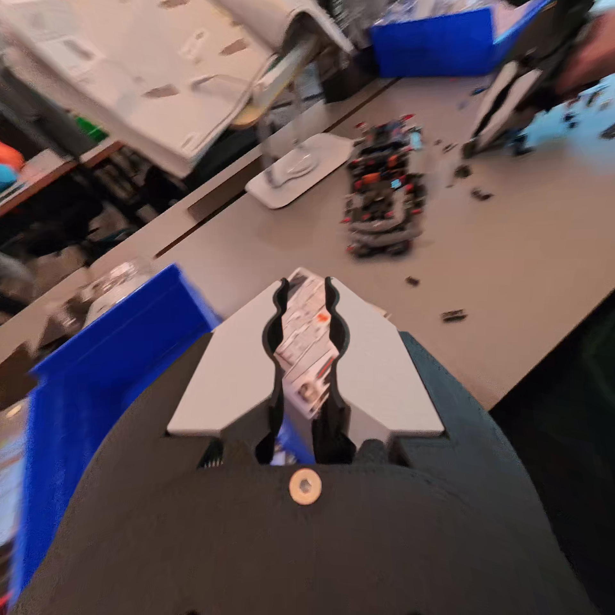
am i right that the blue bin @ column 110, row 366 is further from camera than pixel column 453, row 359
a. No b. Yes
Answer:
b
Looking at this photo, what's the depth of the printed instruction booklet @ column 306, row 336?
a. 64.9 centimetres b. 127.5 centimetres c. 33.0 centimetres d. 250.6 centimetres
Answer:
c
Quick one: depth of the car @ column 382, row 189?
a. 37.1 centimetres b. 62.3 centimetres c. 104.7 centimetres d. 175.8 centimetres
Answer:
a
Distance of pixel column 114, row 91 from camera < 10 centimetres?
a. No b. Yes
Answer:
a
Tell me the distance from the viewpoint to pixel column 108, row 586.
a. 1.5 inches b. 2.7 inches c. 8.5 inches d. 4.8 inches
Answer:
a
